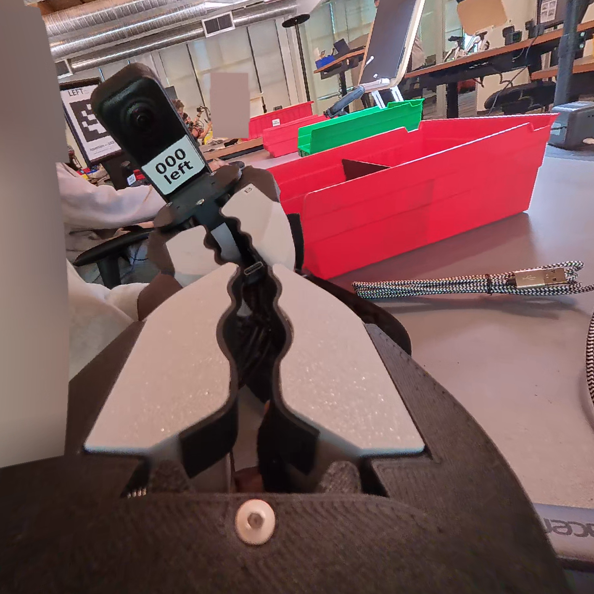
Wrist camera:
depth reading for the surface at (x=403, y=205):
36.5 cm
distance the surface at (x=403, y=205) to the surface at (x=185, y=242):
25.1 cm
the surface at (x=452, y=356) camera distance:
25.6 cm
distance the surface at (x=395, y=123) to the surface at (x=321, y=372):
94.1 cm
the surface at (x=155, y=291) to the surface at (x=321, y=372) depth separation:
21.2 cm
